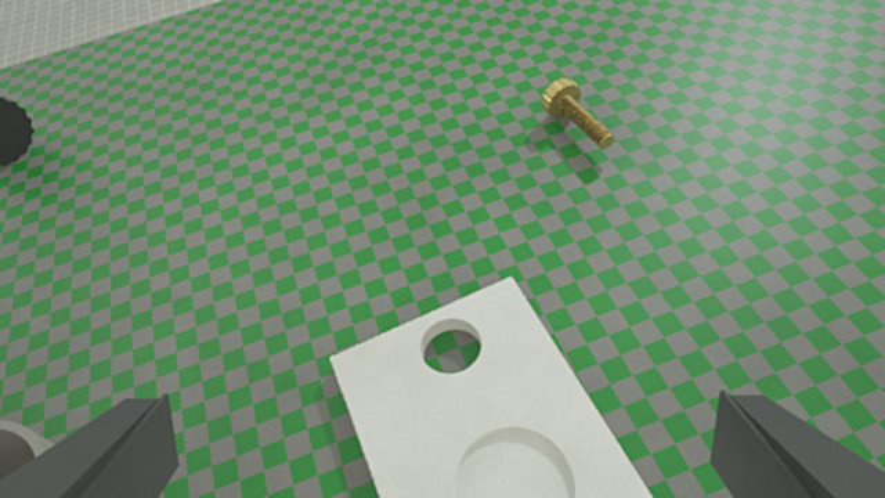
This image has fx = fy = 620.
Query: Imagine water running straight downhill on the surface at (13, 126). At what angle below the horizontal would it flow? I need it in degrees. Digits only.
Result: 90
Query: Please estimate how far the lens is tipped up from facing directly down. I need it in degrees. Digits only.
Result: 38
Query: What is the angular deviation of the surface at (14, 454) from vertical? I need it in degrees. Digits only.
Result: 3
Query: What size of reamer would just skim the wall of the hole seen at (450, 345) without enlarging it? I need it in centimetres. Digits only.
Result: 2.3
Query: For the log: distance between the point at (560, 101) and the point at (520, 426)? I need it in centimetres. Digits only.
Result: 16.3
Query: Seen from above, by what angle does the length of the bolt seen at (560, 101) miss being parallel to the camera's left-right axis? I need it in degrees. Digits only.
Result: 63
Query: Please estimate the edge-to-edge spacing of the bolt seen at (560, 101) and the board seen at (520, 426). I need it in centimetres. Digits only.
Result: 8.1
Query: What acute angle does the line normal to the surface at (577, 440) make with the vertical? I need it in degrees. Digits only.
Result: 0
